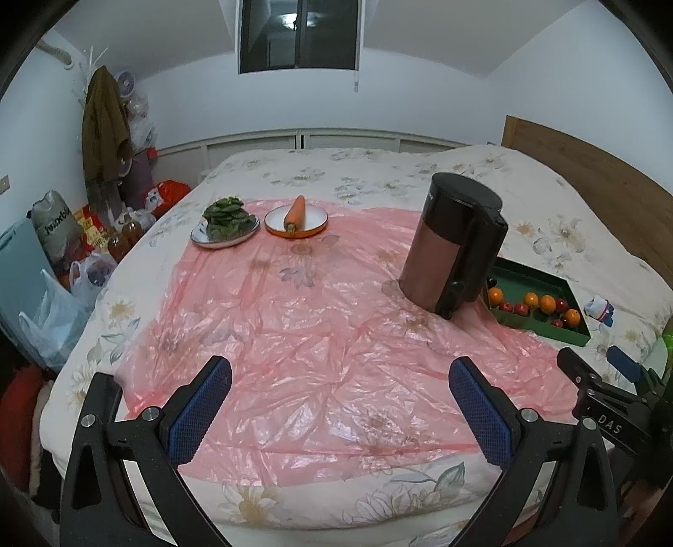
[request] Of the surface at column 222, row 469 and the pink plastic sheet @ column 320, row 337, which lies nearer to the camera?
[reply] The surface at column 222, row 469.
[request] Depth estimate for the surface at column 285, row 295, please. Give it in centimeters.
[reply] 46.1 centimeters.
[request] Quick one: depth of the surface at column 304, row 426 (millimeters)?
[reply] 272 millimeters.
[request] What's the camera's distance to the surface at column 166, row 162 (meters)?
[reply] 1.701 meters.
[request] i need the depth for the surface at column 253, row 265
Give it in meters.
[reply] 0.515 meters.
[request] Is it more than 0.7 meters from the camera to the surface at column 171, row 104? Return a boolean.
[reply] True
